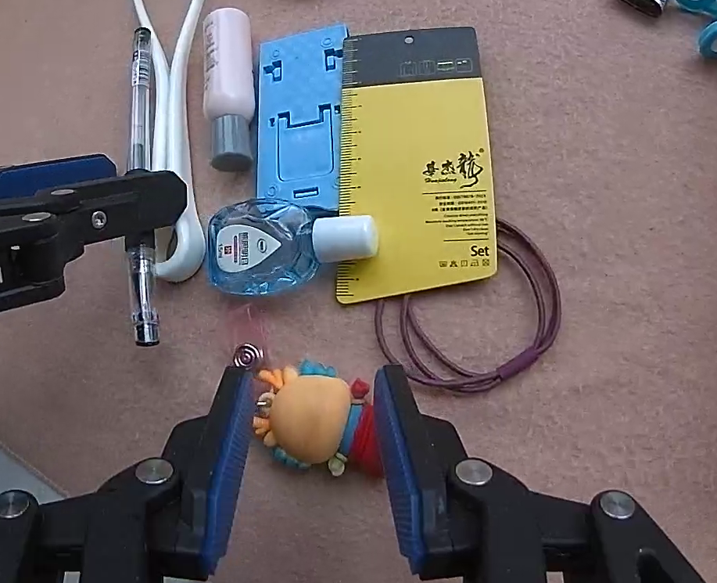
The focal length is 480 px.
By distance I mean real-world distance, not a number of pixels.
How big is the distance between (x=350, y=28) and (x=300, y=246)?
0.099 metres

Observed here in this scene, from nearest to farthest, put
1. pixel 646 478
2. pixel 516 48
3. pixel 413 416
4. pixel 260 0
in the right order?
1. pixel 413 416
2. pixel 646 478
3. pixel 516 48
4. pixel 260 0

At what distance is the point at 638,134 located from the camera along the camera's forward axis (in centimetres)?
13.9

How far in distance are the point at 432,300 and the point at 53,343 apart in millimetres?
161

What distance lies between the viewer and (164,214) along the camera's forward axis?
0.145 metres

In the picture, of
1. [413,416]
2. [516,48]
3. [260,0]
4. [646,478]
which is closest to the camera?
[413,416]

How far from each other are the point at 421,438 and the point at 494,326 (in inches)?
2.47

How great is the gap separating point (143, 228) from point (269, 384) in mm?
62

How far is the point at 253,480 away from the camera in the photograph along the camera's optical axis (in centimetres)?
14.9

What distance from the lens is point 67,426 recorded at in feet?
0.563

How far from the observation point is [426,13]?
0.168 metres

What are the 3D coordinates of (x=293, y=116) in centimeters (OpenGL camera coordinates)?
(-2.3, 6.3, -16.6)

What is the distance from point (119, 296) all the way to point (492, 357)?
5.55 inches

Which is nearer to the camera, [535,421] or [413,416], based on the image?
[413,416]

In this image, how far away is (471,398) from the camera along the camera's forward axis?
13.8cm

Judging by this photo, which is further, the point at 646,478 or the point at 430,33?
the point at 430,33

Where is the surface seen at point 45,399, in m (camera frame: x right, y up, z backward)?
(-0.136, -0.051, -0.177)

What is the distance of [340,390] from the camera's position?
0.134m

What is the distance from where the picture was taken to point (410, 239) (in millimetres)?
148

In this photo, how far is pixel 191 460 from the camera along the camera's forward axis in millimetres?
79

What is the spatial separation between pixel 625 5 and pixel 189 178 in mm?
189

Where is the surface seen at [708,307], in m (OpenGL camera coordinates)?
(0.111, -0.007, -0.124)

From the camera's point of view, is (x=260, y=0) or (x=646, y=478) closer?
(x=646, y=478)
